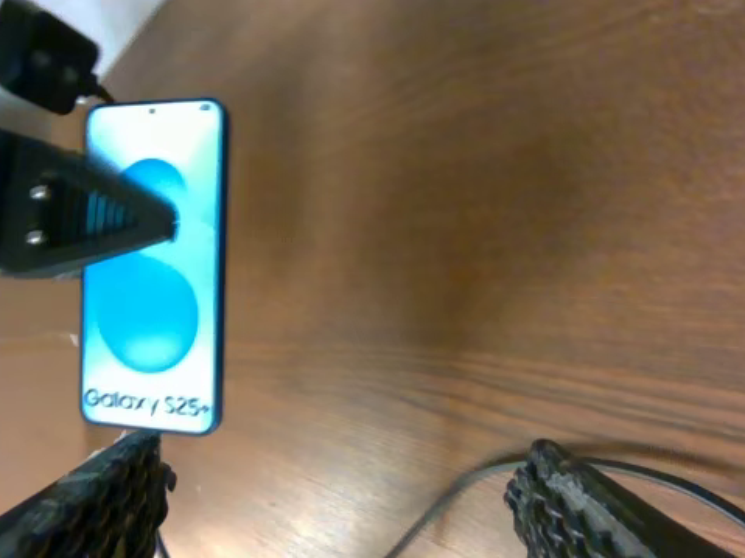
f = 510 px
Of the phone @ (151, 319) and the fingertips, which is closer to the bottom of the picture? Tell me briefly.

The fingertips are closer to the bottom edge than the phone @ (151, 319).

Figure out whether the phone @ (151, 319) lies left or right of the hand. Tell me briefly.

From what I can see, left.

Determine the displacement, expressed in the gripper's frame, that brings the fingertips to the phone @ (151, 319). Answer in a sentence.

It's 0.093 m to the left, 0.047 m down and 0.137 m forward in the gripper's frame.

